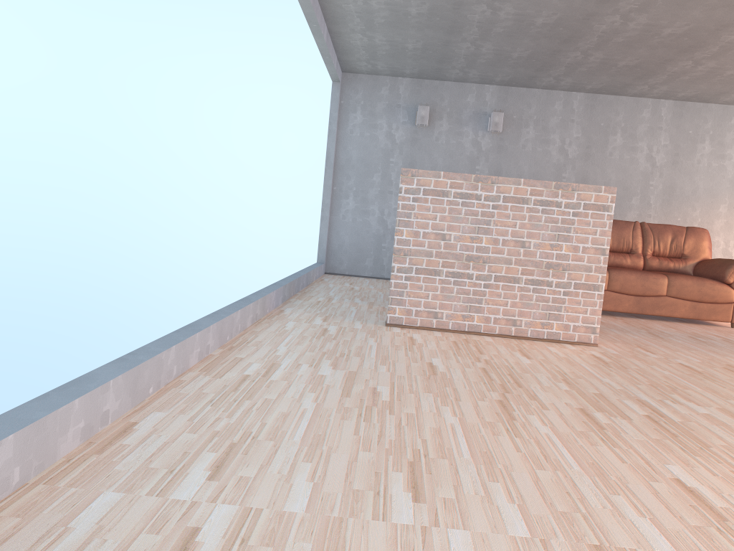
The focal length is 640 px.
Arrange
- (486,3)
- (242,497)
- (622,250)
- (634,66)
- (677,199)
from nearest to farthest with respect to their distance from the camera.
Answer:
(242,497) → (486,3) → (634,66) → (622,250) → (677,199)

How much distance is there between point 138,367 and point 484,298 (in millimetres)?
2629

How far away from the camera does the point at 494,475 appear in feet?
5.90

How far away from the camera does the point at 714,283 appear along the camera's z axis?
6.04m

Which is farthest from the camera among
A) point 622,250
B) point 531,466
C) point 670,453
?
point 622,250

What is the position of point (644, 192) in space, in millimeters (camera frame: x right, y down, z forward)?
(3360, -1004, 7709)

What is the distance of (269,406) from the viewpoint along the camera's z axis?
2247mm

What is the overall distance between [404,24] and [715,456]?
15.1 ft

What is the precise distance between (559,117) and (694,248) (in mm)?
2204

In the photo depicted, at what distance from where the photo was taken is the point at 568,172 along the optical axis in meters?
7.73

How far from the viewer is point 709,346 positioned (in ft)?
15.5

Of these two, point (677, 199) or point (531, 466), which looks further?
point (677, 199)

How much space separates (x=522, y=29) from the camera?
5536 millimetres

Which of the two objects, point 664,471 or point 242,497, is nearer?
point 242,497

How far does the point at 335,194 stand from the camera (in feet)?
25.8

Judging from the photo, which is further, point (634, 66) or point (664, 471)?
point (634, 66)

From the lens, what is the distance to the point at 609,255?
6.66 meters

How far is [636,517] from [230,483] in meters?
1.02

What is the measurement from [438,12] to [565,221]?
227 cm

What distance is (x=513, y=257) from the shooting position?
166 inches

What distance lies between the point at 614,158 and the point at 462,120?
1.89 m

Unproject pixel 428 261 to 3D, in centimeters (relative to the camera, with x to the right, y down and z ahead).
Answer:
(41, -9, 423)

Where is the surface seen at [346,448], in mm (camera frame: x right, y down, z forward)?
(-61, 517, 1906)
